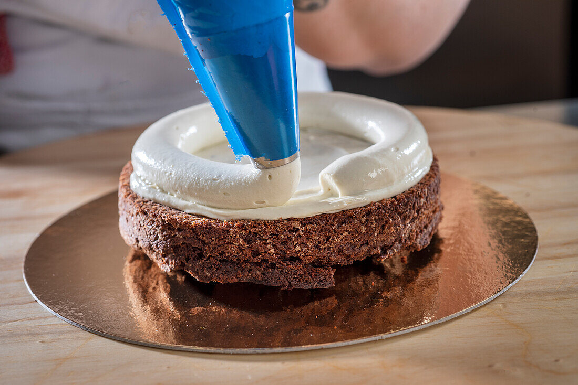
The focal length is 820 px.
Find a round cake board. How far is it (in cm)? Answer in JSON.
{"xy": [280, 316], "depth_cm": 36.6}
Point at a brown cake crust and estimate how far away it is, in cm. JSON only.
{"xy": [278, 236], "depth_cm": 38.0}
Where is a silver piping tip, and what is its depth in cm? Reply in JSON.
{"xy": [272, 163], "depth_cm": 36.5}
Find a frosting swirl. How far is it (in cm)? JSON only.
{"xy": [278, 191], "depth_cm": 37.4}
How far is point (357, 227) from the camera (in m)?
0.387
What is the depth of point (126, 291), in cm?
39.6
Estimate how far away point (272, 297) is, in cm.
38.3
